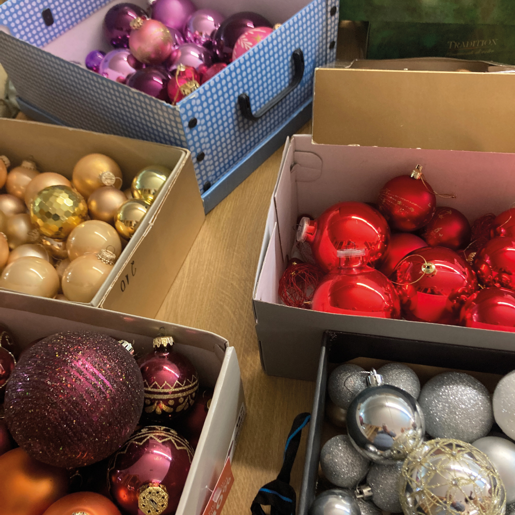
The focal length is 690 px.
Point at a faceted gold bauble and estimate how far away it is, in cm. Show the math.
Pixel: (57, 211)
Endpoints: (31, 219), (85, 202)
Apparent size = sqrt((85 - 31)**2 + (219 - 202)**2) = 57 px
Physical size ~ 6.2 cm
Distance = focal length * physical size / apparent size = 690 * 6.2 / 57 = 75.1 cm
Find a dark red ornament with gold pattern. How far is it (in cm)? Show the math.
Pixel: (167, 381)
Endpoints: (165, 336), (169, 419)
Apparent size = sqrt((169 - 165)**2 + (419 - 336)**2) = 83 px
Physical size ~ 7.4 cm
Distance = focal length * physical size / apparent size = 690 * 7.4 / 83 = 61.5 cm
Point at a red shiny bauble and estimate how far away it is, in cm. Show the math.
Pixel: (345, 233)
Endpoints: (296, 238), (388, 227)
Apparent size = sqrt((388 - 296)**2 + (238 - 227)**2) = 93 px
Physical size ~ 9.1 cm
Distance = focal length * physical size / apparent size = 690 * 9.1 / 93 = 67.5 cm
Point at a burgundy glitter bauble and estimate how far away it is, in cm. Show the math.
Pixel: (74, 399)
Endpoints: (17, 442), (130, 355)
Apparent size = sqrt((130 - 17)**2 + (442 - 355)**2) = 143 px
Physical size ~ 11.1 cm
Distance = focal length * physical size / apparent size = 690 * 11.1 / 143 = 53.6 cm
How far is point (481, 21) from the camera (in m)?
0.843
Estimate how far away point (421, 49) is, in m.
0.899
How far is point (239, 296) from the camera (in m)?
0.770
